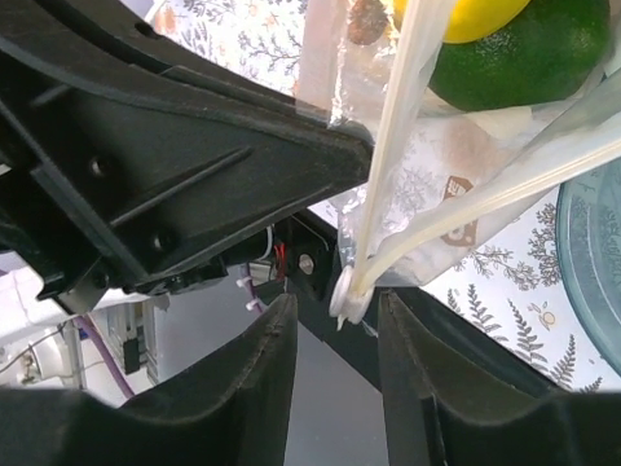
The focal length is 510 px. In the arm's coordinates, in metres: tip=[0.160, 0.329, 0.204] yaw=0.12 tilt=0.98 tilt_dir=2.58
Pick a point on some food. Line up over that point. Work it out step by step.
Food: pixel (553, 26)
Spot straight below the gripper: (610, 201)
Error right in the picture ≈ 0.015 m (measured in the arm's xy plane; from this camera angle, the point appears left of the landing spot)
Error up in the picture ≈ 0.079 m
Picture right, in the arm's axes = (cos(yaw), sin(yaw)) = (cos(0.12), sin(0.12)) = (0.993, 0.120)
Picture up, in the arm's axes = (-sin(yaw), cos(yaw)) = (-0.120, 0.993)
Move = error right * picture right + error up * picture up = 0.015 * (0.993, 0.120) + 0.079 * (-0.120, 0.993) = (0.005, 0.080) m
New position = tip + move = (0.160, 0.329) + (0.005, 0.080) = (0.165, 0.409) m
Distance to move = sqrt(0.005^2 + 0.080^2) = 0.080 m
Lined up already (within 0.02 m)? 0.080 >= 0.02, so no
